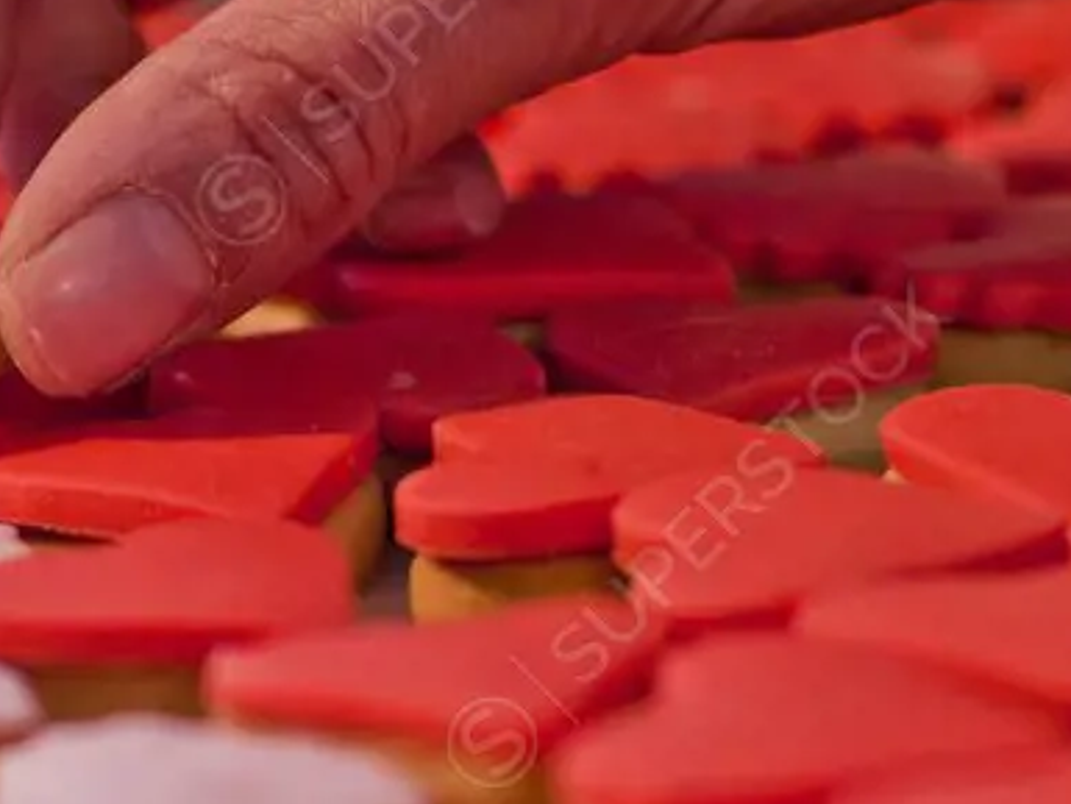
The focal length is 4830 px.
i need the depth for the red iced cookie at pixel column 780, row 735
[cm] 40.5
